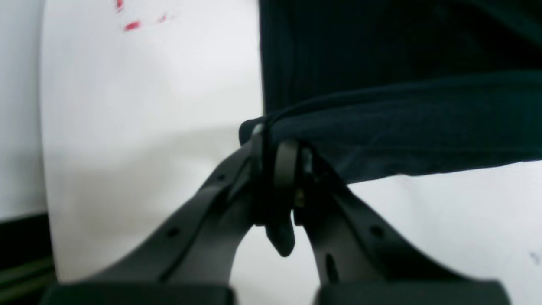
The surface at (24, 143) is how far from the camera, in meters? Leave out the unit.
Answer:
0.38
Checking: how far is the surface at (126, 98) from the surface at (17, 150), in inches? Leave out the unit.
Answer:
9
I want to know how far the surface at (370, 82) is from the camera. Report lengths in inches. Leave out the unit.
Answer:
8
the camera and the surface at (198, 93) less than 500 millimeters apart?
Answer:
yes
